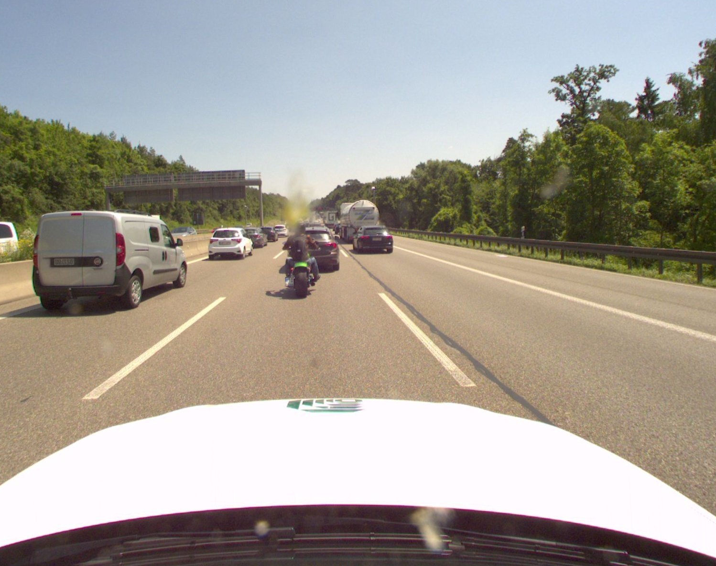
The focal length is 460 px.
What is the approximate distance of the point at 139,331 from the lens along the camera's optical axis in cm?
681

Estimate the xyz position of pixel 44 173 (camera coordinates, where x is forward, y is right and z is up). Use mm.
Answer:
(55388, -40658, 13791)

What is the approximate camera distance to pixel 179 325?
720 cm

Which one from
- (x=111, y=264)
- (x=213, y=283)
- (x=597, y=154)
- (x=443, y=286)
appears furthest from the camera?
(x=597, y=154)

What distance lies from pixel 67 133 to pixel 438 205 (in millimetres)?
61013

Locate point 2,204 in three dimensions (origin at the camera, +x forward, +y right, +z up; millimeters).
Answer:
(47855, -39747, 8492)

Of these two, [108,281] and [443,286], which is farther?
[443,286]

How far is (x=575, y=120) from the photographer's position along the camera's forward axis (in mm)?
53225

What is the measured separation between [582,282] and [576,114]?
4667 cm

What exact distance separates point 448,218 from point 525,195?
2205 cm

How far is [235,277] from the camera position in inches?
545

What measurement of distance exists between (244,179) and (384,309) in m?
57.4

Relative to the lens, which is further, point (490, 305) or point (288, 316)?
point (490, 305)

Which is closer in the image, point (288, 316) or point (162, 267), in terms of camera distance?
point (288, 316)

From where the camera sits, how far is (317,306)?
347 inches

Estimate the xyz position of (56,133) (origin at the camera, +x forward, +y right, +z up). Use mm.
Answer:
(63611, -45291, 21902)

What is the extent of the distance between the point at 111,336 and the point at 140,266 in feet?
8.74

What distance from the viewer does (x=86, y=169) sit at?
6984 centimetres

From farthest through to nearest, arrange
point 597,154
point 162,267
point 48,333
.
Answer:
point 597,154 → point 162,267 → point 48,333

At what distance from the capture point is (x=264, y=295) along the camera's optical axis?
10253mm

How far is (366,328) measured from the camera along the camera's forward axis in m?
7.10

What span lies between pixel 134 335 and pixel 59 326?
153 centimetres

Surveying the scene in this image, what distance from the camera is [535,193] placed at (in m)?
45.8
